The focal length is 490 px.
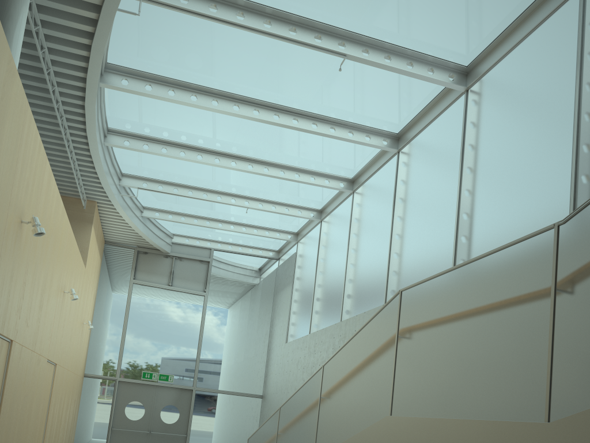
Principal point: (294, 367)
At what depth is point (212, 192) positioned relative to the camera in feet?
33.9

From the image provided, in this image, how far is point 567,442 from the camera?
7.28ft

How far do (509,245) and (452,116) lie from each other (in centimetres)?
462

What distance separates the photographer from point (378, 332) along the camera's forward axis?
418 cm

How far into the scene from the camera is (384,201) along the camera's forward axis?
8.12 metres

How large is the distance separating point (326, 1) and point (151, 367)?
379 inches

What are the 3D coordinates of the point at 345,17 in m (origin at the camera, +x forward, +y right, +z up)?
(5.42, 0.56, 3.88)

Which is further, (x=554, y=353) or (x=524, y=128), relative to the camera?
(x=524, y=128)

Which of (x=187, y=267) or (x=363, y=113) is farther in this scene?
(x=187, y=267)

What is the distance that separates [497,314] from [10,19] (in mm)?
4691

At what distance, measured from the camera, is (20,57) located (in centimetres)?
565

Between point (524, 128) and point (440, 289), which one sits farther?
point (524, 128)

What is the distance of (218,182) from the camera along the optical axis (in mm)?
9881

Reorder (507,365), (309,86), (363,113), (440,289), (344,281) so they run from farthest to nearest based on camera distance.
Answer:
(344,281) → (363,113) → (309,86) → (440,289) → (507,365)

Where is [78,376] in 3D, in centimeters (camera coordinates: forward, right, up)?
(1126, -498, -20)

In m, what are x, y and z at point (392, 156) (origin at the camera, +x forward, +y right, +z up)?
(8.03, 1.59, 3.47)

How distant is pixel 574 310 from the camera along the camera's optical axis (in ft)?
7.57

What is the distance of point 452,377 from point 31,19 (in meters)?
5.34

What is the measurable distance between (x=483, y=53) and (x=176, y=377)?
32.7 ft

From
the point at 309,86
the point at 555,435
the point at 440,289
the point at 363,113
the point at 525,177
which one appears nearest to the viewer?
the point at 555,435

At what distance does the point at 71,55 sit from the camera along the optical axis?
5.62 metres

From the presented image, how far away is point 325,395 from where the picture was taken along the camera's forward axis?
202 inches

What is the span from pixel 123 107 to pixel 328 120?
311 centimetres
